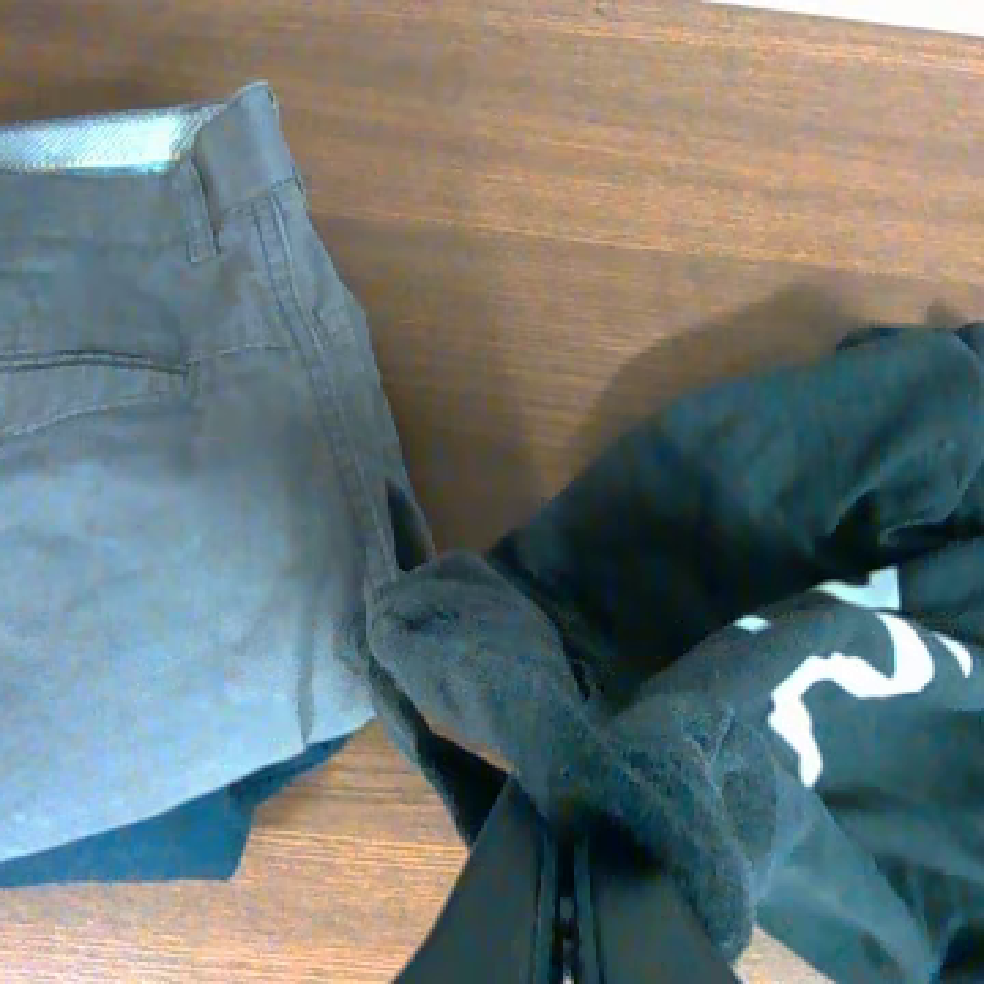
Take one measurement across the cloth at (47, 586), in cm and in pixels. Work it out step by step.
True size ≈ 27.7 cm
Endpoints: (21, 126), (62, 844)
Size in pixels = √((62 − 21)² + (844 − 126)²) = 719 px
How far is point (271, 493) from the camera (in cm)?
30.5
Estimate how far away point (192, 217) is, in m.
0.343
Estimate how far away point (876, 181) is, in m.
0.452
